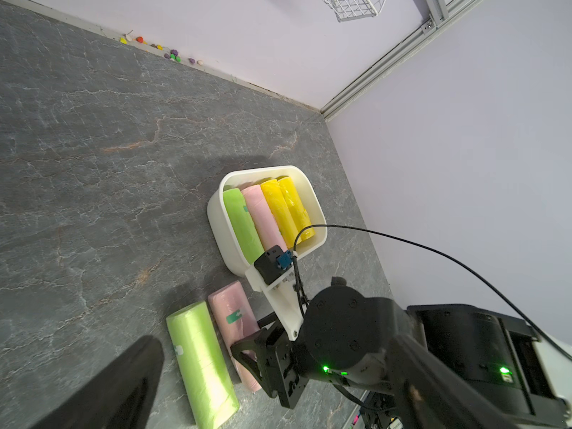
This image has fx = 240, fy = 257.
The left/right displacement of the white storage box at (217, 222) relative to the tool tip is 8.1 centimetres to the left.
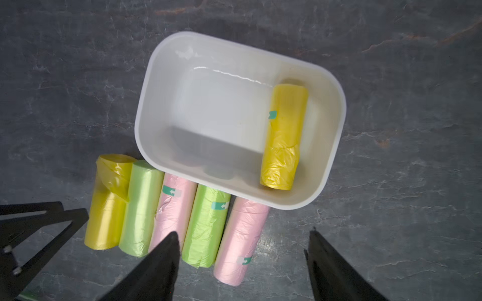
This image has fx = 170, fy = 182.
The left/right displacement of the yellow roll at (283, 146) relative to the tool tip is 5.3 centimetres to the right.
